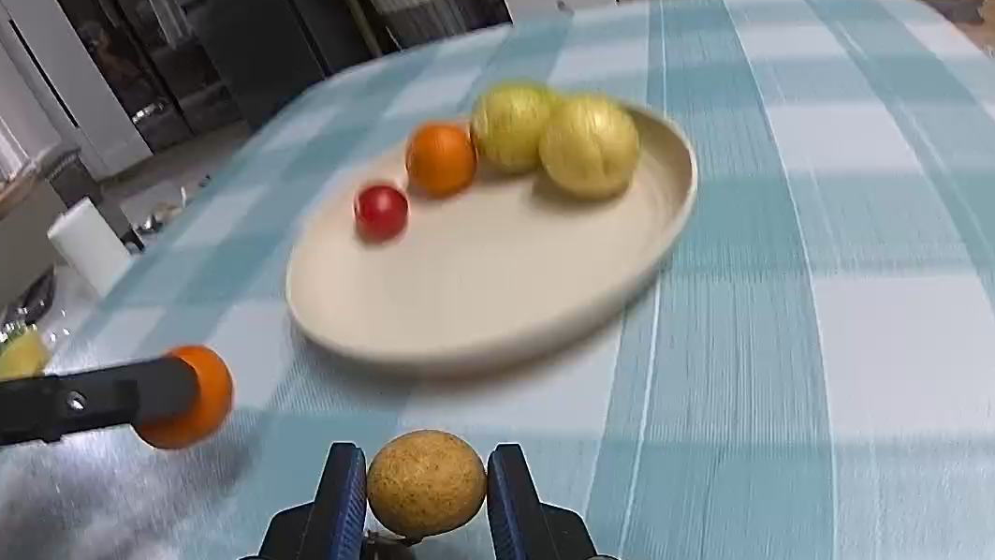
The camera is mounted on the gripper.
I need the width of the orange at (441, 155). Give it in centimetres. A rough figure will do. 4 cm.
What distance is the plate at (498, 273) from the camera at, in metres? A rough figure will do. 0.26 m.
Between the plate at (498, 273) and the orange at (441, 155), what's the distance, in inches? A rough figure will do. 3 in.
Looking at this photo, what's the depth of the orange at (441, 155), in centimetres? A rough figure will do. 30 cm.
